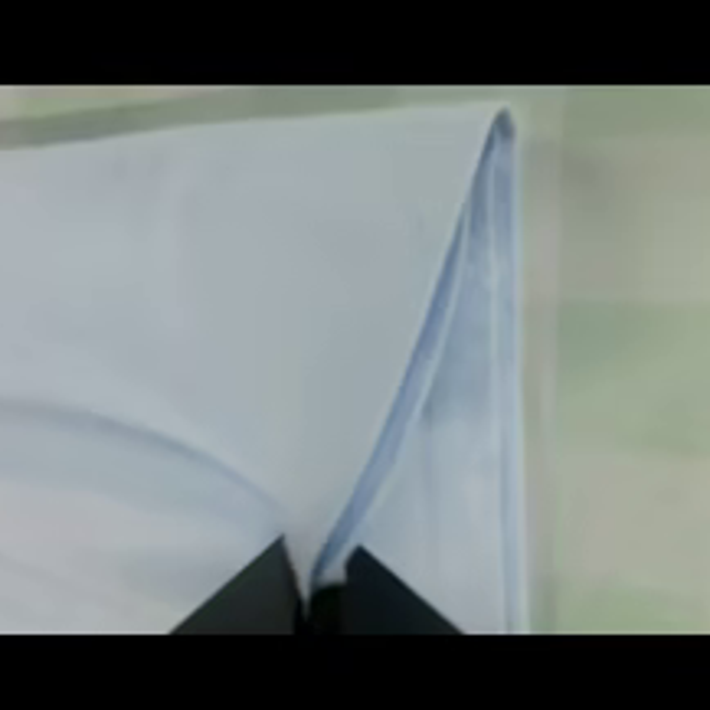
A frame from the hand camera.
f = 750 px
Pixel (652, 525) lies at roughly twenty-one centimetres from the camera.
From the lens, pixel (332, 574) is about sixteen centimetres away.
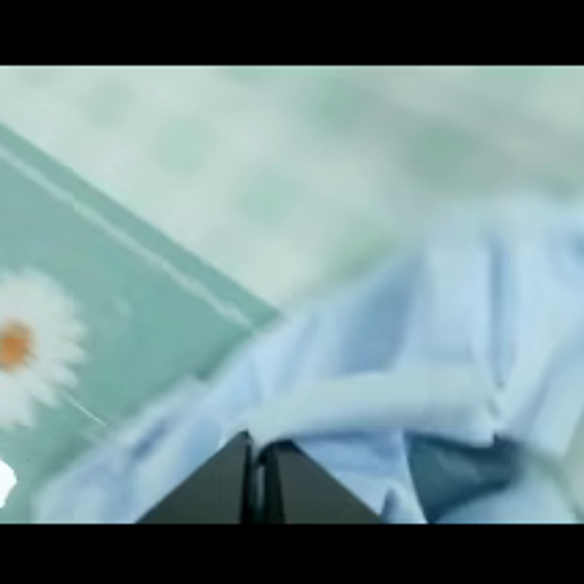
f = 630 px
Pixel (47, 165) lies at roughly fifty centimetres from the camera.
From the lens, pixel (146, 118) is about forty-eight centimetres away.
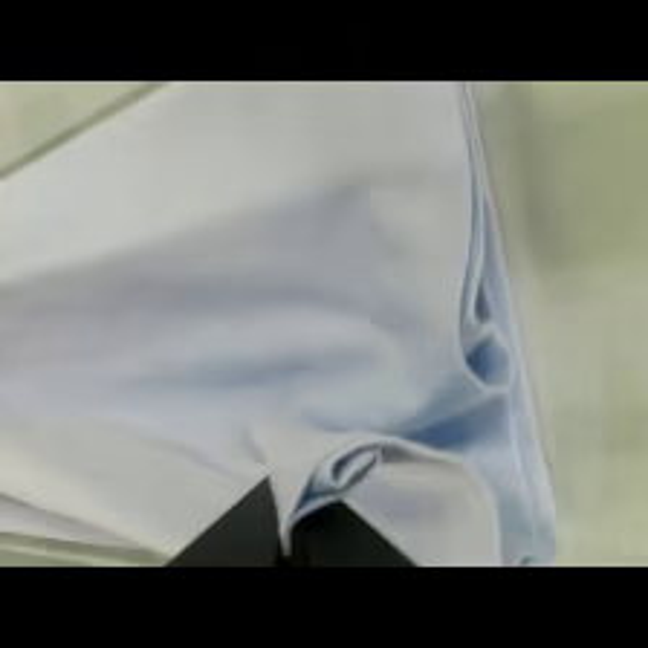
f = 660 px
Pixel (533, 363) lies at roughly twenty-two centimetres from the camera.
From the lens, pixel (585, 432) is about twenty-two centimetres away.
